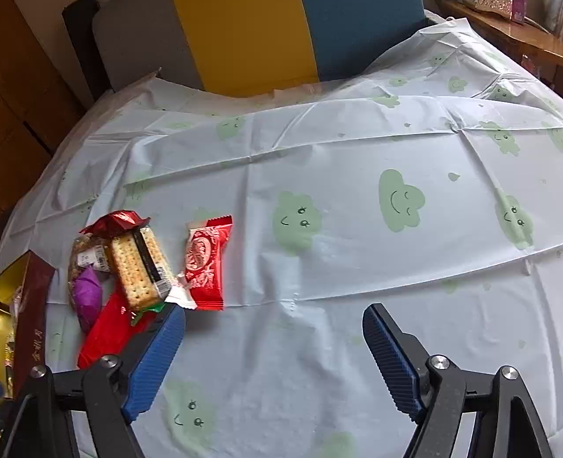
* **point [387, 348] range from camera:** 8.6 cm
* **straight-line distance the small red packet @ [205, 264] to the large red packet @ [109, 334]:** 11.6 cm
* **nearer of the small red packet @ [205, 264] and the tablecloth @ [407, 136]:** the small red packet
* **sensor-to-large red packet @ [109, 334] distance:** 19.4 cm
